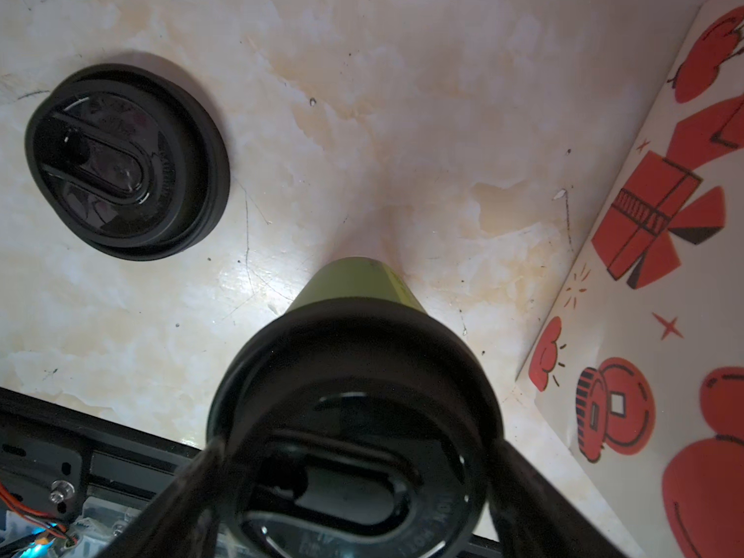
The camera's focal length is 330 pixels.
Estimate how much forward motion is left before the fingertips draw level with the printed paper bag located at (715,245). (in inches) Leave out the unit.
1.5
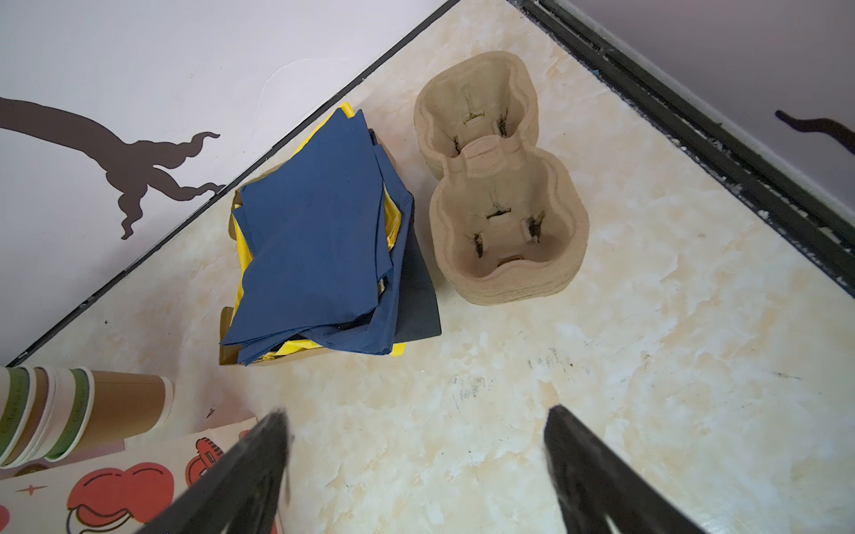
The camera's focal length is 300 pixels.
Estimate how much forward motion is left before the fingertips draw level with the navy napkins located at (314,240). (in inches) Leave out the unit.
9.3
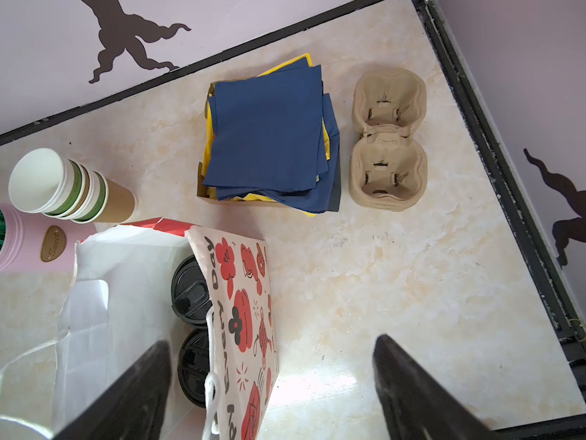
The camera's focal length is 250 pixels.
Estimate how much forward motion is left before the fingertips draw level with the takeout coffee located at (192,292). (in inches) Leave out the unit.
6.7
